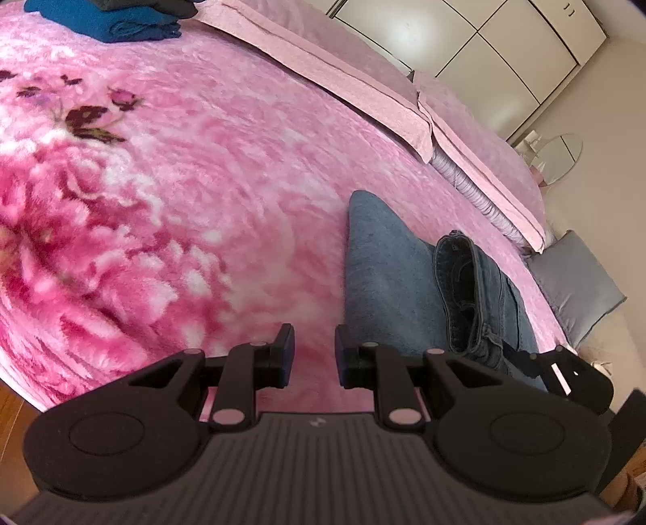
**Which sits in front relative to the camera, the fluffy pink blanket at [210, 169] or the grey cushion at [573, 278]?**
The fluffy pink blanket

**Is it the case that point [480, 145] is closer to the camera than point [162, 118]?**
No

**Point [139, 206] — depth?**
16.5 centimeters

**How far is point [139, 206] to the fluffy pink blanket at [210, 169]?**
8.3 centimeters

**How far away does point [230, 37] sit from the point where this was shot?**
58.7 centimeters

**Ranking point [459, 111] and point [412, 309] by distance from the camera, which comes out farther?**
Point [459, 111]

